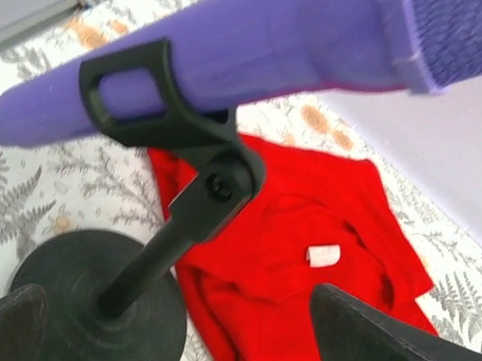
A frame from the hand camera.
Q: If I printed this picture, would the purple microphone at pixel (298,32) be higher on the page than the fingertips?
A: yes
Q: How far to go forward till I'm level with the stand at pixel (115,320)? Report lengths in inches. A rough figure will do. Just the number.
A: 2
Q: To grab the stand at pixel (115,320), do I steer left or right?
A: left
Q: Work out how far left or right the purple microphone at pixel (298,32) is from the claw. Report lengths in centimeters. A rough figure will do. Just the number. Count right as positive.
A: 3
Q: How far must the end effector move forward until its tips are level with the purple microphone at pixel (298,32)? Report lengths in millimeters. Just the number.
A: 26
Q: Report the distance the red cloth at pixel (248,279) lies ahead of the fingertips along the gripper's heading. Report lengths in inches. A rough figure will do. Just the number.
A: 4
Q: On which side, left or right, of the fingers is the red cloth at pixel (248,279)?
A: right
